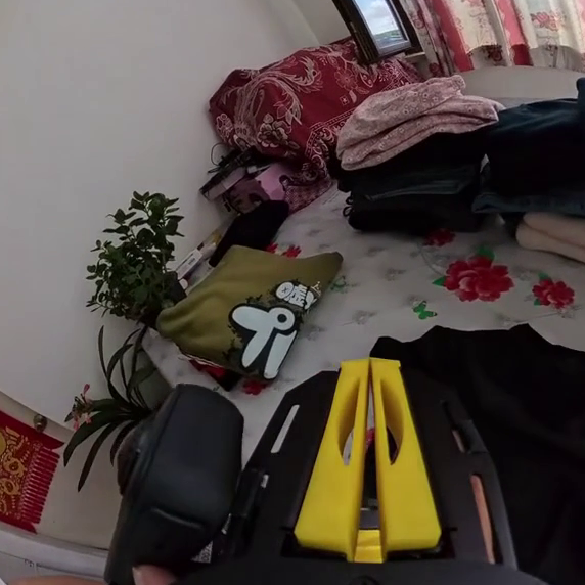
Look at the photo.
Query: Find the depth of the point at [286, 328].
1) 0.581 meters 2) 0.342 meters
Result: 1) 0.581 meters
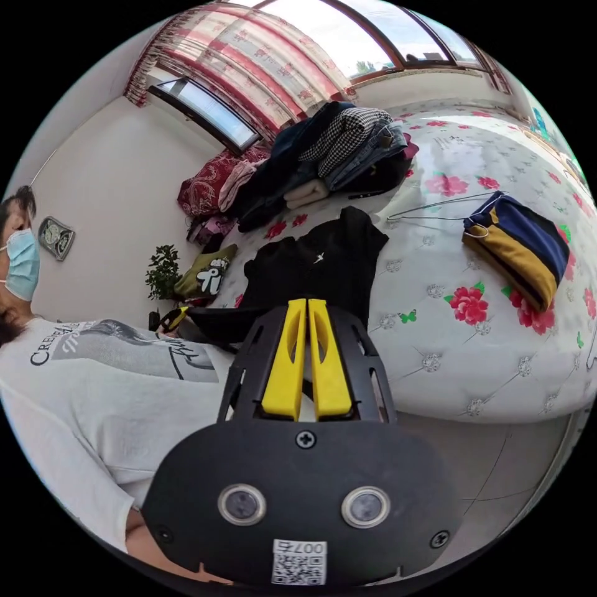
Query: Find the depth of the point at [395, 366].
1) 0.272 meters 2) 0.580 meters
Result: 1) 0.272 meters
